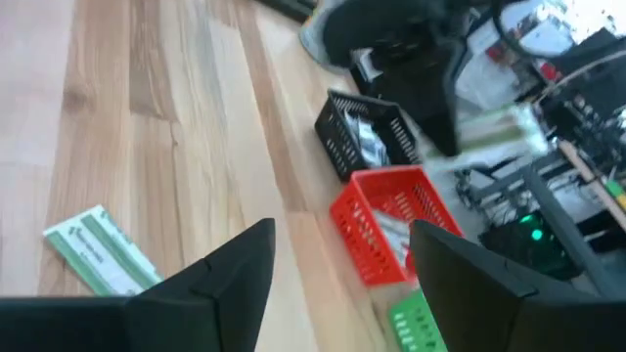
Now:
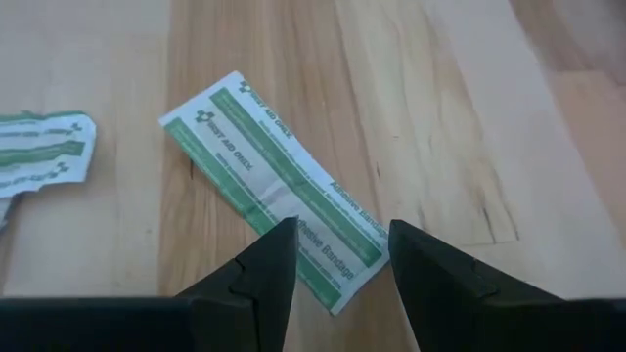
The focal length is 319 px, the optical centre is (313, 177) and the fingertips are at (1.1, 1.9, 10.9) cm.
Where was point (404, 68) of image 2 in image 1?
[209, 205]
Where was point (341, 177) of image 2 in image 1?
[165, 268]
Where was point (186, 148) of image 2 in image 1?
[60, 249]
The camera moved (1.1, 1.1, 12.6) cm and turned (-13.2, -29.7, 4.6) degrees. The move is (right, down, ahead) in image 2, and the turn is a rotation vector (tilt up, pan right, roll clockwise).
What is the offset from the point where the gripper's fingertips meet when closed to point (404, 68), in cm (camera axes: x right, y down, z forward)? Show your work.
In image 1: (209, 205)
Lens distortion: small
With the camera's turn undone = (209, 205) rotated by (13.2, 29.7, -4.6) degrees = (379, 131)
Shift in y = 131 - 68 = 63 px
Pixels from centre = 131 - 177 = -46 px
Depth = (focal length * move down - pixels from centre * move ahead) / shift = (319 * 1.1 - (-46) * 12.6) / 63 = (350.9 - (-579.6)) / 63 = 930.5 / 63 = 14.8 cm
Right of the camera = (x - centre x) * depth / focal length = (404 - 313) * 14.8 / 319 = 4.2 cm
Down from the camera = (y - centre y) * depth / focal length = (68 - 177) * 14.8 / 319 = -5.1 cm
From the fingertips = (right, down, depth) - fingertips = (4.2, -5.1, 14.8) - (1.1, 1.9, 10.9) = (3.1, -7.0, 3.9) cm
Is that point where the fingertips would close? no
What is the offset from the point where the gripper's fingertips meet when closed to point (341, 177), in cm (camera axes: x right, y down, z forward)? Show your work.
In image 1: (165, 268)
Lens distortion: small, but the point shifts too little to triangulate reliably
Depth: about 11.8 cm
Right of the camera = (x - centre x) * depth / focal length = (341 - 313) * 11.8 / 319 = 1.0 cm
Down from the camera = (y - centre y) * depth / focal length = (177 - 177) * 11.8 / 319 = 0.0 cm
From the fingertips = (right, down, depth) - fingertips = (1.0, 0.0, 11.8) - (1.1, 1.9, 10.9) = (-0.1, -1.9, 0.9) cm
Is that point where the fingertips would close? maybe
